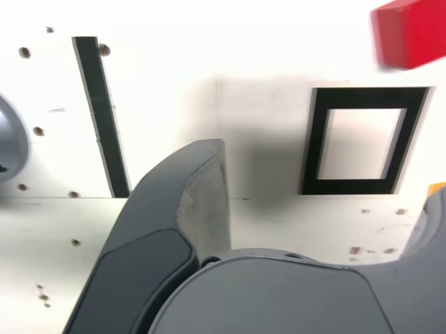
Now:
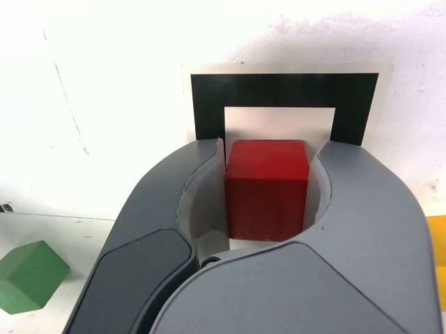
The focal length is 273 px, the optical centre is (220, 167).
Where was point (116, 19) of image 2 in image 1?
[270, 51]
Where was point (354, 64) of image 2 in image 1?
[416, 81]
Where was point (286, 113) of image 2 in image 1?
[369, 113]
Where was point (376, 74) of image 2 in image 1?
[428, 87]
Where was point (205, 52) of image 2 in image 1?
[326, 73]
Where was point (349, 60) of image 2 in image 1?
[413, 79]
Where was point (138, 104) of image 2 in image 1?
[271, 108]
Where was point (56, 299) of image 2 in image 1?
hidden
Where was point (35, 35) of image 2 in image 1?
[208, 60]
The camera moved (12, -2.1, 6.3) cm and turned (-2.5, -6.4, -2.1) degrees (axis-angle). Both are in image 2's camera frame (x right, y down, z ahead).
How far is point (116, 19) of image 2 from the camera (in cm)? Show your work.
Same point in image 1: (270, 51)
Lens distortion: small
With the camera's turn undone = (270, 51) rotated by (2.5, 6.4, 2.1) degrees = (308, 36)
Parallax in x = 308 - 116 = 192 px
Pixels from centre = 308 - 220 = 88 px
Depth = (focal length · move right - pixels from centre · move ahead) / parallax = (273 · 12 - 88 · 6.3) / 192 = (3276 - 554.4) / 192 = 2721.6 / 192 = 14.2 cm
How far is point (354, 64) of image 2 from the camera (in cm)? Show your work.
Same point in image 1: (416, 81)
Lens distortion: small
With the camera's turn undone = (416, 81) rotated by (2.5, 6.4, 2.1) degrees = (474, 67)
Parallax in x = 474 - 354 = 120 px
Pixels from centre = 474 - 220 = 254 px
Depth = (focal length · move right - pixels from centre · move ahead) / parallax = (273 · 12 - 254 · 6.3) / 120 = (3276 - 1600.2) / 120 = 1675.8 / 120 = 14.0 cm
